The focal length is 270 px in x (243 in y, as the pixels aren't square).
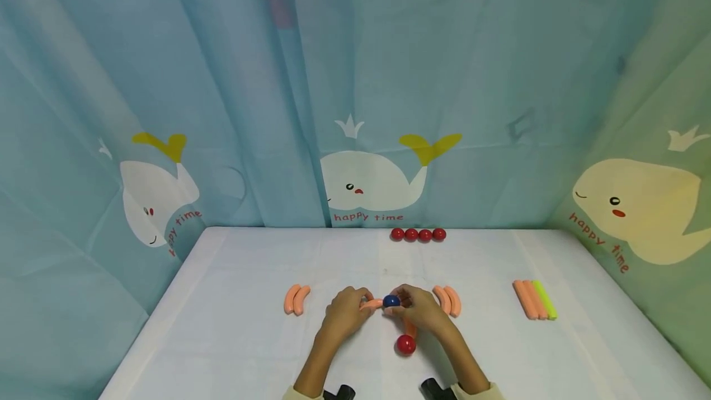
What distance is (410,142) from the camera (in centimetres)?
51.7

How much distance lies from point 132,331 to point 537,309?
78.3 centimetres

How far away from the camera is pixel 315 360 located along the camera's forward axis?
404mm

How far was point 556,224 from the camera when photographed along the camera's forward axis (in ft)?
2.433

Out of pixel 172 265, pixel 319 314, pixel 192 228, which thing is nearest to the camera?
pixel 319 314

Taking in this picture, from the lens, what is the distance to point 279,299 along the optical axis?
56.4 centimetres

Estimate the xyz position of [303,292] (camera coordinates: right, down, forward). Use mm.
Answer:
(-114, 222, 572)

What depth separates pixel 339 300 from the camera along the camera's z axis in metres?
0.494

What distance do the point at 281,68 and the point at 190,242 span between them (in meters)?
0.568

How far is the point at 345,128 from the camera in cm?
48.3

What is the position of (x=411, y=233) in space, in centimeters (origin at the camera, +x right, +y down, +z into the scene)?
(14.4, 9.7, 69.6)

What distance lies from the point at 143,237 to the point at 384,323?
52.5 cm

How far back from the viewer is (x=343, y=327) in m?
0.439

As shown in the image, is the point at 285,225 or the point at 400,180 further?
the point at 285,225

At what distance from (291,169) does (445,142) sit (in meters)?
0.325

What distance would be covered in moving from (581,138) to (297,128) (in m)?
0.568

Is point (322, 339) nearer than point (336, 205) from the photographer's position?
Yes

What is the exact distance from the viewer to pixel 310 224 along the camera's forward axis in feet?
2.413

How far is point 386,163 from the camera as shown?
0.548m

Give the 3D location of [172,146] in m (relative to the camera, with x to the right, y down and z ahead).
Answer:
(-0.390, -0.128, 0.547)

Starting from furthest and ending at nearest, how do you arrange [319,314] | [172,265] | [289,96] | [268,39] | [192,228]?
[192,228]
[172,265]
[319,314]
[289,96]
[268,39]

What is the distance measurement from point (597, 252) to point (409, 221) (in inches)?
17.80
